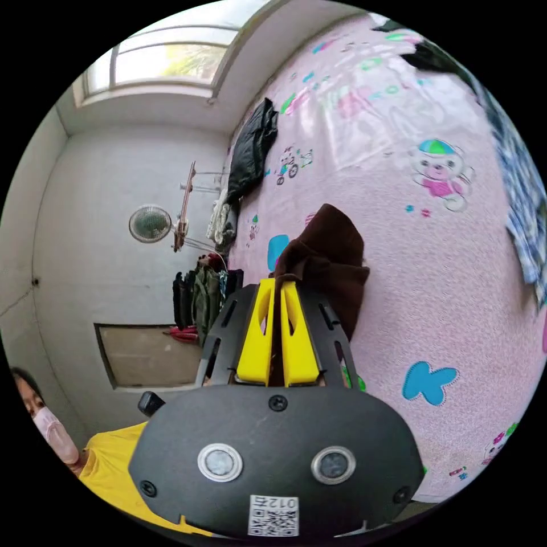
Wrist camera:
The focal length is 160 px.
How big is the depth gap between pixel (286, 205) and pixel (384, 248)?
284 mm
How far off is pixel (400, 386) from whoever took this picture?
196 mm
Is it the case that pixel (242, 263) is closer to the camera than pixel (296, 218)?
No
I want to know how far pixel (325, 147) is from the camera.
376 mm
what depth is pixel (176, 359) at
1494 mm
